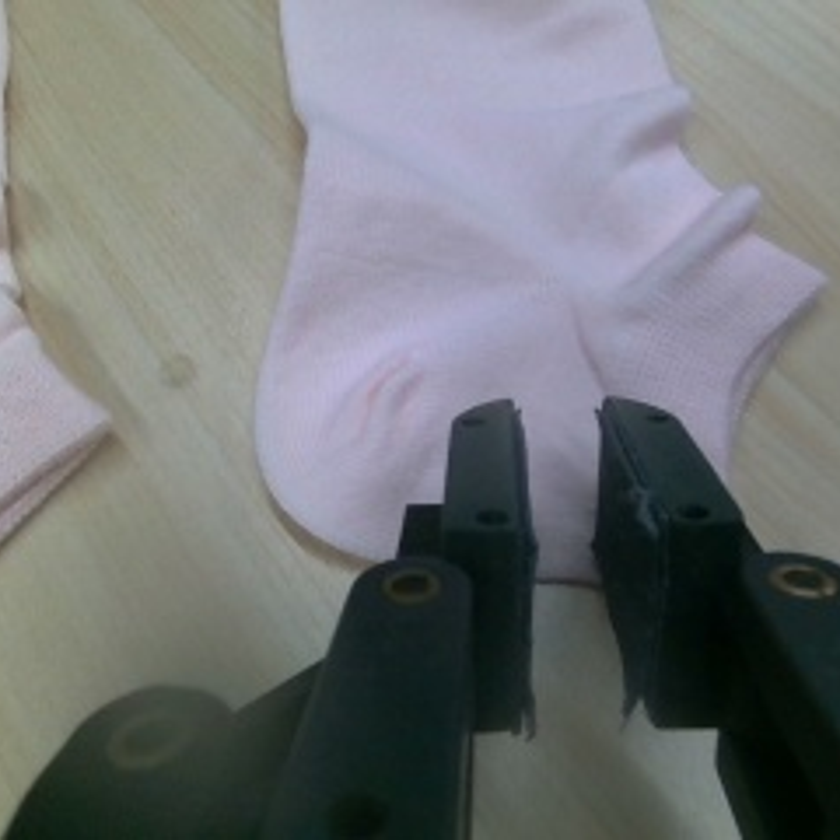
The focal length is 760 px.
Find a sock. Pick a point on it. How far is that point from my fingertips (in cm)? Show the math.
Where the fingertips would meet: at (552, 463), depth ≈ 11.2 cm
Sock: at (533, 267), depth ≈ 13.3 cm
Ahead = object depth − fingertip depth = 13.3 − 11.2 = 2.1 cm
Right of the fingertips ≈ -0.2 cm
Down from the fingertips ≈ -3.3 cm
Total distance = √(ahead² + right² + down²) = √(2.1² + (-0.2)² + (-3.3)²) = 3.9 cm
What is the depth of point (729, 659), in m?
0.073
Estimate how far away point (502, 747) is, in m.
0.100
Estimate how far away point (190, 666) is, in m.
0.103
